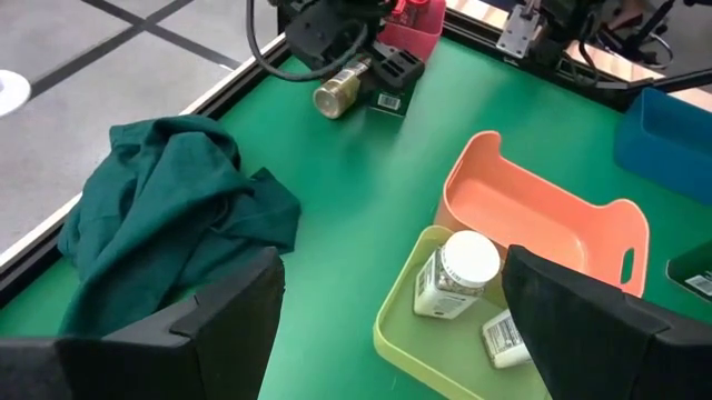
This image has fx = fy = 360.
Q: In this picture, how far from the camera is point [9, 229]? A rough figure will do.
A: 123 centimetres.
Q: Tell me the distance from the viewpoint to point [448, 360]. A rough figure will do.
A: 35 centimetres.
Q: In this photo, does point [399, 100] lie less than 70 centimetres from the point the shot was taken from? Reply YES or NO.
A: YES.
Q: what is distance of point [288, 302] to the camera
A rough figure will do.
A: 36 centimetres.
